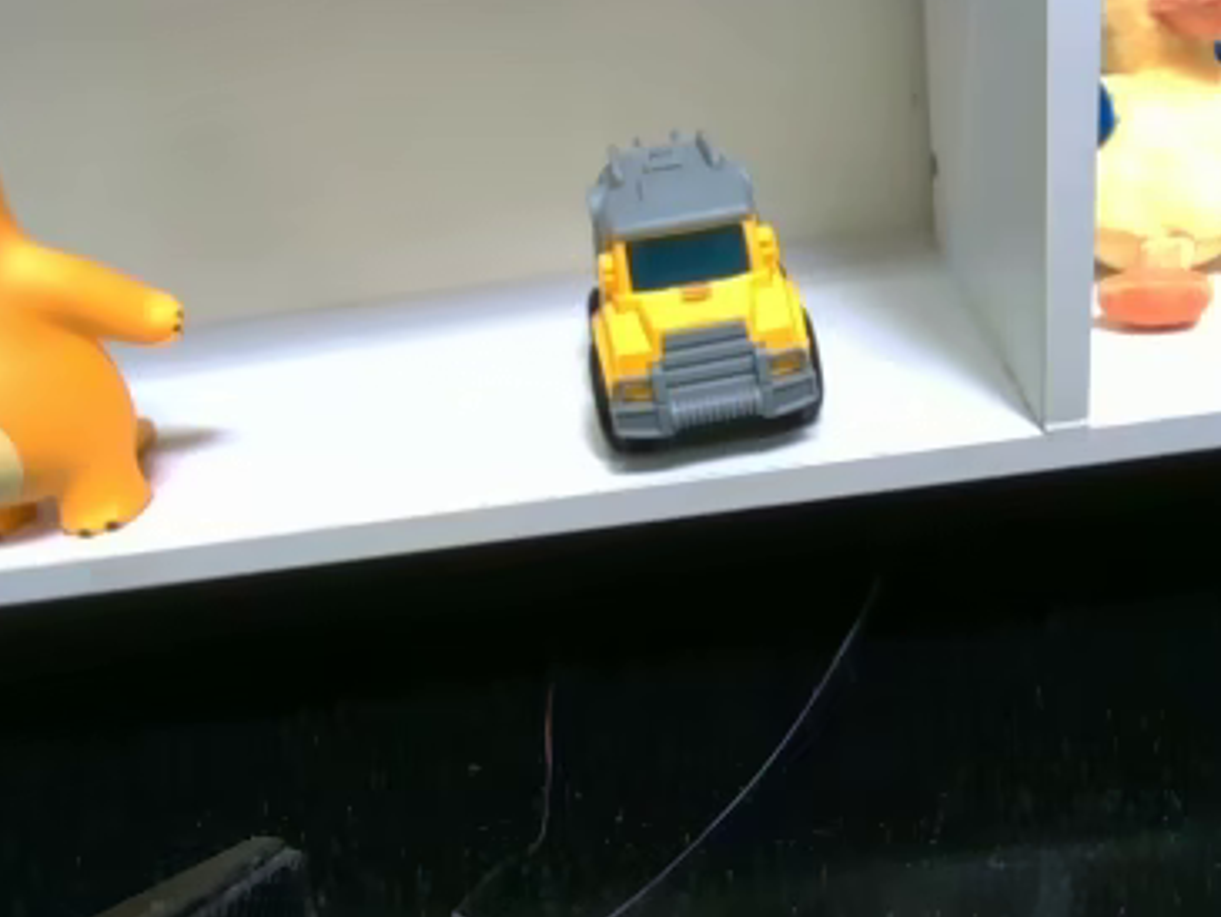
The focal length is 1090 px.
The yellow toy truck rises 71 millimeters from the shelf.
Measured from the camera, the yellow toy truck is 282 millimeters away.
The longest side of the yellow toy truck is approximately 83 millimeters.
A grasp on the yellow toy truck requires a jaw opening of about 53 millimeters.
